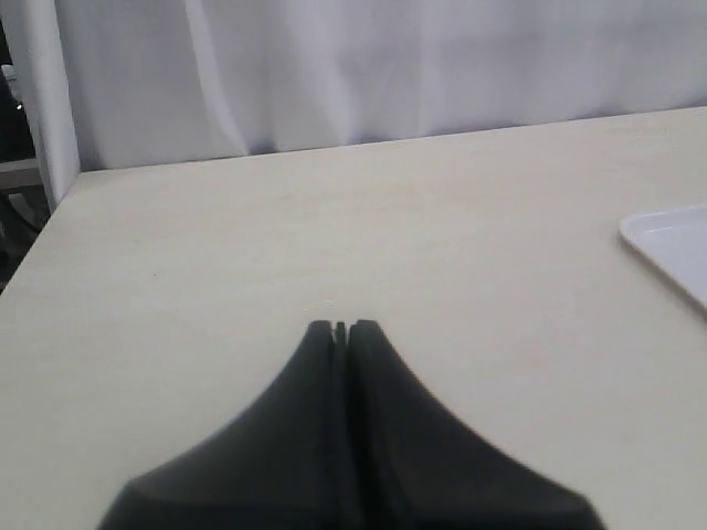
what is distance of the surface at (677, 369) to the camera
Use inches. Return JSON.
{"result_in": 13.8}
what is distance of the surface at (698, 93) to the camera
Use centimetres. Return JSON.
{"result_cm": 71.5}
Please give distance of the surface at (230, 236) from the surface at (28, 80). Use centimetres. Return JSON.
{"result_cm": 28.3}
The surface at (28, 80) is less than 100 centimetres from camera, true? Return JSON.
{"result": true}
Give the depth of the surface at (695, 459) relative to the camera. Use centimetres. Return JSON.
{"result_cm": 29.6}
